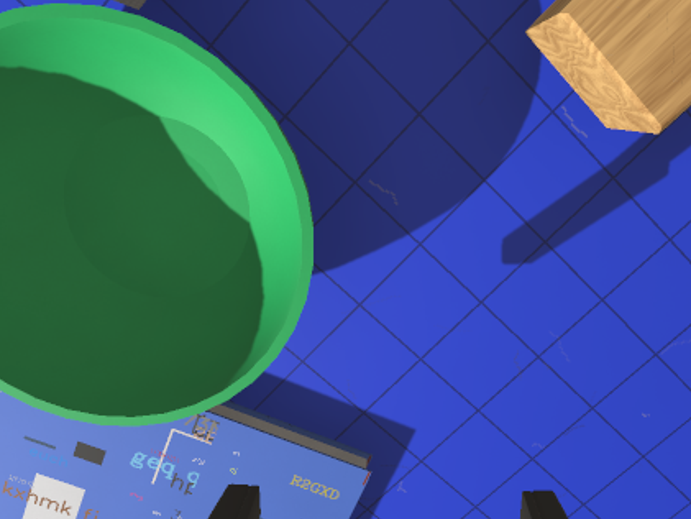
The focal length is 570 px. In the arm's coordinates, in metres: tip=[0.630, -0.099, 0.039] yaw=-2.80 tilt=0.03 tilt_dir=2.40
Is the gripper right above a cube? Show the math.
Cube: pixel (658, 17)
Spot straight below the gripper: (391, 403)
Gap right in the picture ≈ 0.063 m
Gap up in the picture ≈ 0.126 m
Picture right, in the arm's axes = (cos(yaw), sin(yaw)) = (cos(-2.80), sin(-2.80)) = (-0.942, -0.335)
Picture up, in the arm's axes = (-sin(yaw), cos(yaw)) = (0.335, -0.942)
Move = gap right × picture right + gap up × picture up = 0.063 × (-0.942, -0.335) + 0.126 × (0.335, -0.942) = (-0.017, -0.140) m
Target = tip + move = (0.630, -0.099) + (-0.017, -0.140) = (0.613, -0.239) m
Length of the move = √((-0.017)² + (-0.140)²) = 0.141 m
Lined up (within 0.02 m)? 0.141 ≥ 0.02, so no
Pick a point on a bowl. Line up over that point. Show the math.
Bowl: pixel (96, 214)
Spot straight below the gripper: (391, 403)
Gap right in the picture ≈ -0.095 m
Gap up in the picture ≈ 0.070 m
Picture right, in the arm's axes = (cos(yaw), sin(yaw)) = (cos(-2.80), sin(-2.80)) = (-0.942, -0.335)
Picture up, in the arm's axes = (-sin(yaw), cos(yaw)) = (0.335, -0.942)
Move = gap right × picture right + gap up × picture up = -0.095 × (-0.942, -0.335) + 0.070 × (0.335, -0.942) = (0.113, -0.034) m
Target = tip + move = (0.630, -0.099) + (0.113, -0.034) = (0.743, -0.133) m
Length of the move = √(0.113² + (-0.034)²) = 0.118 m
Lined up to begin with (within 0.02 m)? 0.118 ≥ 0.02, so no
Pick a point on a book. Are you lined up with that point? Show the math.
Book: pixel (79, 518)
Spot straight below the gripper: (391, 403)
Gap right in the picture ≈ -0.112 m
Gap up in the picture ≈ -0.042 m
Picture right, in the arm's axes = (cos(yaw), sin(yaw)) = (cos(-2.80), sin(-2.80)) = (-0.942, -0.335)
Picture up, in the arm's axes = (-sin(yaw), cos(yaw)) = (0.335, -0.942)
Move = gap right × picture right + gap up × picture up = -0.112 × (-0.942, -0.335) + (-0.042) × (0.335, -0.942) = (0.091, 0.077) m
Target = tip + move = (0.630, -0.099) + (0.091, 0.077) = (0.721, -0.022) m
Length of the move = √(0.091² + 0.077²) = 0.119 m
Lined up (within 0.02 m)? 0.119 ≥ 0.02, so no
